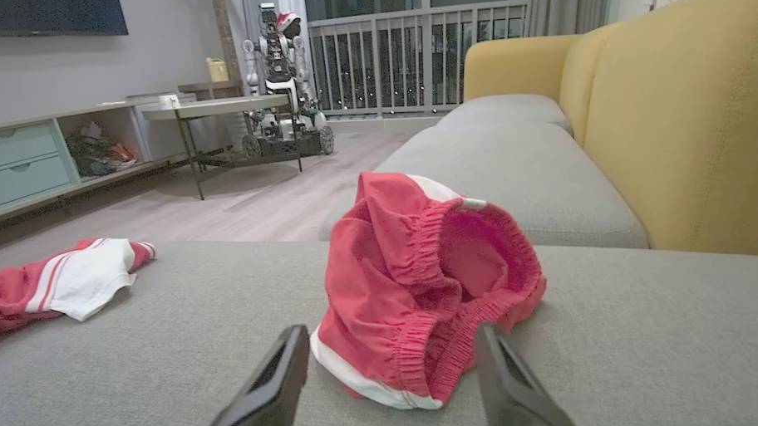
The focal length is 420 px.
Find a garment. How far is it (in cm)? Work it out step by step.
Location: (434, 272)
Edges: (382, 403), (463, 197)
Size in pixels = √((463 - 382)² + (403 - 197)²) = 221 px
Real size ≈ 13.5 cm
Depth = focal length × real size / size in pixels = 420 × 13.5 / 221 = 25.7 cm
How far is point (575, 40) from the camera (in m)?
2.306
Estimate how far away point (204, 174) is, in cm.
273.6
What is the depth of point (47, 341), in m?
0.372
